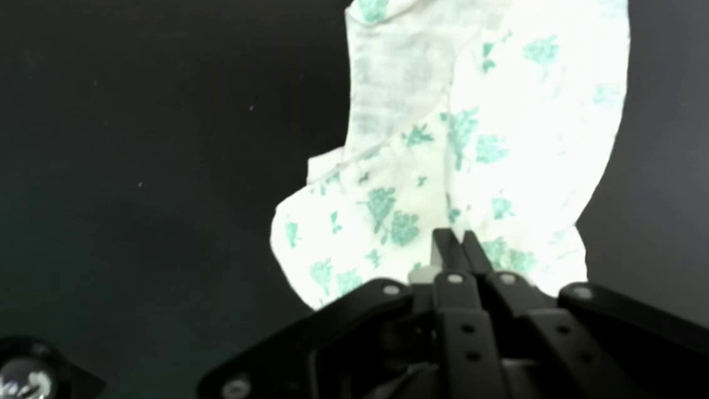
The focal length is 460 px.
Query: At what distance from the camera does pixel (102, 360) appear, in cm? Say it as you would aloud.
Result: thirty-eight centimetres
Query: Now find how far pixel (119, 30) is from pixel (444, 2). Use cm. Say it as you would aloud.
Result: fifteen centimetres
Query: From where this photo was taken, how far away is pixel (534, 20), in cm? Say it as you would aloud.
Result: seventeen centimetres
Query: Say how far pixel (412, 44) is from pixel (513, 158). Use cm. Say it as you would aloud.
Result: six centimetres
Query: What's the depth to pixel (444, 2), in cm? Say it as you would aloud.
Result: eighteen centimetres
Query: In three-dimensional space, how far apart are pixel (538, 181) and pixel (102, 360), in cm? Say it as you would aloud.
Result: thirty-six centimetres
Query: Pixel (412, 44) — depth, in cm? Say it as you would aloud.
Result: nineteen centimetres
